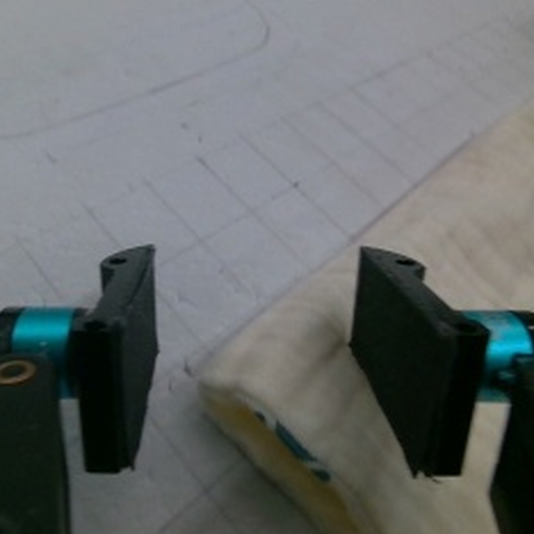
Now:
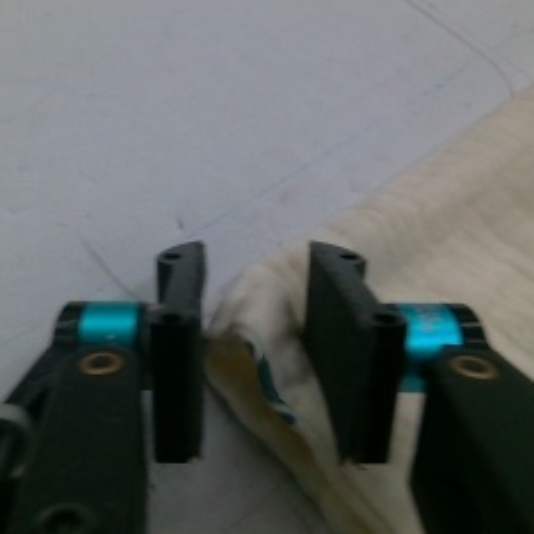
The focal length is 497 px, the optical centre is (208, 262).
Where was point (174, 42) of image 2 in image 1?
out of view
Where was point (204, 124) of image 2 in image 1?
[12, 22]
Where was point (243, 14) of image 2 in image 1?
out of view
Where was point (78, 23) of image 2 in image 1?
out of view
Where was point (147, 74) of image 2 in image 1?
out of view
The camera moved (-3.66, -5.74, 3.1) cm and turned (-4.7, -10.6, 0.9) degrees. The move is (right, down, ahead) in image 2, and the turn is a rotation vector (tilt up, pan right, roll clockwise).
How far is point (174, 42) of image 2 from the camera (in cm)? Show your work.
Match in image 1: out of view, so can't triangulate
Estimated depth ≈ 16.2 cm
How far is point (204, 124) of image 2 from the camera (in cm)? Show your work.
Match in image 1: (12, 22)
Lens distortion: small
With the camera's turn undone = (12, 22) rotated by (4.7, 10.6, -0.9) degrees = (102, -13)
Disparity in y = -13 - 124 = -137 px
Pixels from centre = -13 - 262 = -275 px
Depth = (focal length · move down - pixels from centre · move ahead) / disparity = (497 · (-5.74) - (-275) · 3.1) / (-137) = (-2852.78 - (-852.5)) / (-137) = -2000.28 / (-137) = 14.6 cm
